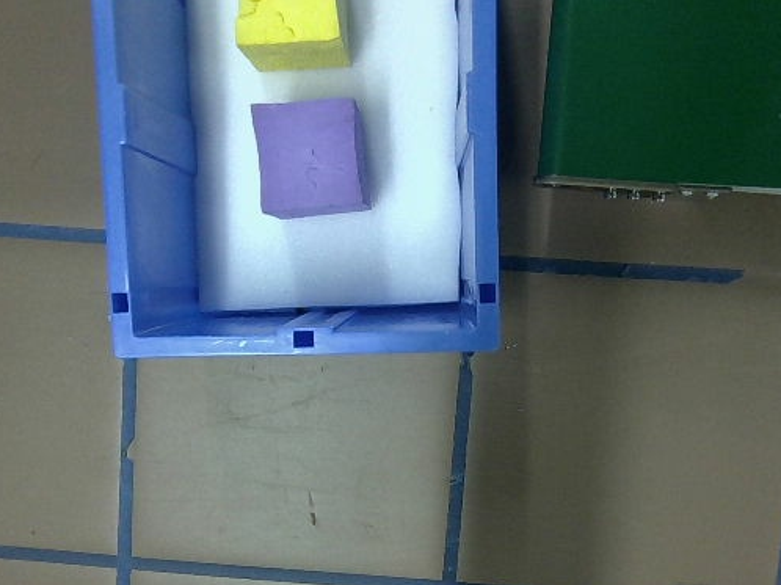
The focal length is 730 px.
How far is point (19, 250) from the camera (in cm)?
51.4
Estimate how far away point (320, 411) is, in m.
0.520
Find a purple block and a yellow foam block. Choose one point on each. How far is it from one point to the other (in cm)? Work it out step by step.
Purple block: at (309, 141), depth ≈ 41.7 cm
Yellow foam block: at (292, 19), depth ≈ 40.6 cm
Offset across the image ≈ 6.6 cm
Depth offset = 41.7 - 40.6 = 1.1 cm
Straight-line distance = sqrt(offset across the image^2 + depth offset^2) = sqrt(6.6^2 + 1.1^2) = 6.7 cm
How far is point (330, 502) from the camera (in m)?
0.529
